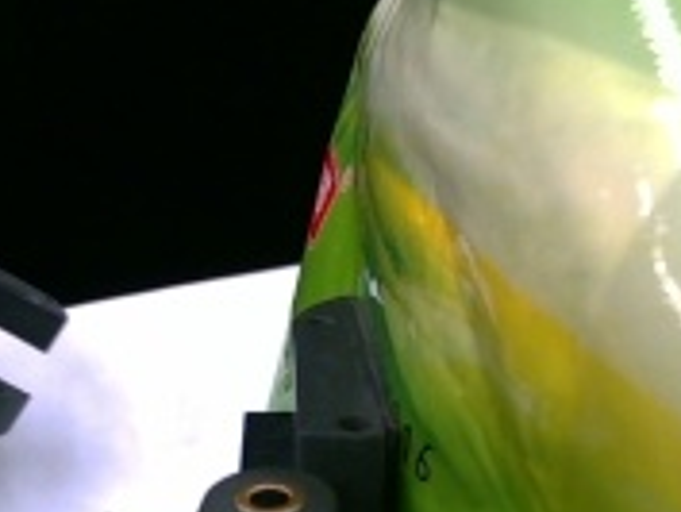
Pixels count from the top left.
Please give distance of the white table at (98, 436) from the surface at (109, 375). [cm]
Roughly 5.0 centimeters
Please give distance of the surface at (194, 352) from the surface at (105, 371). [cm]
Roughly 4.9 centimeters
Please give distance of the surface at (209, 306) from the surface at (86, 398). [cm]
Roughly 10.6 centimeters
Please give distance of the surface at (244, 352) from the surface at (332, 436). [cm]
Roughly 38.1 centimeters
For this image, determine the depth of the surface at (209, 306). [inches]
Roughly 19.5 inches
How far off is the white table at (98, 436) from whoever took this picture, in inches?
Roughly 15.2 inches
